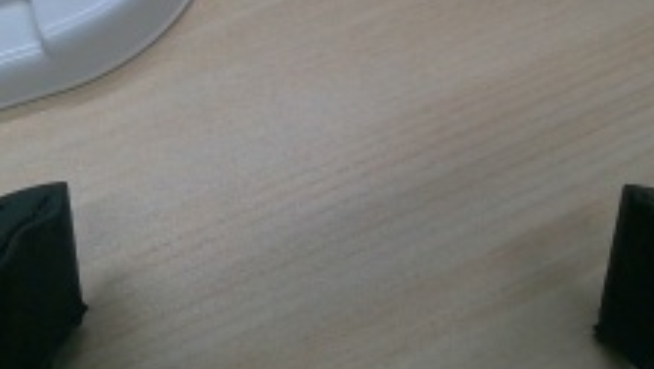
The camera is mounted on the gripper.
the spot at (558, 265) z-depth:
0.113 metres
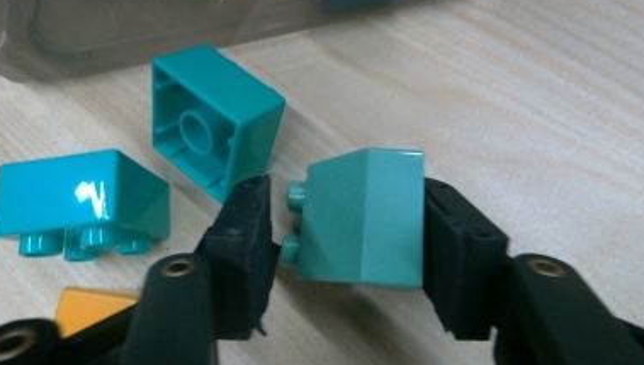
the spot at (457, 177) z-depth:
0.119 metres
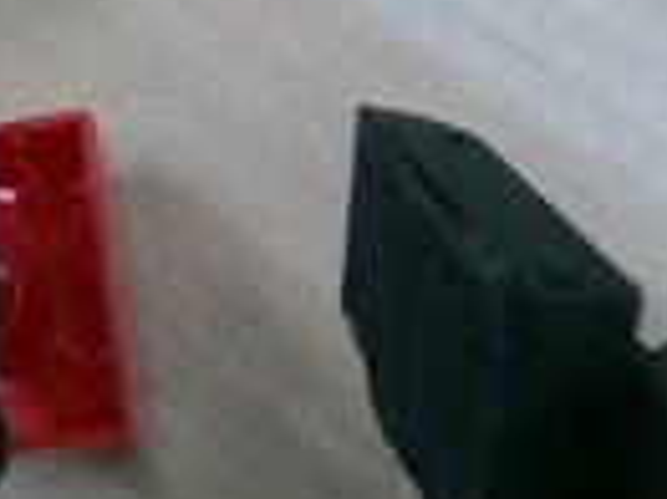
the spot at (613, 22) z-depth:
0.136 metres
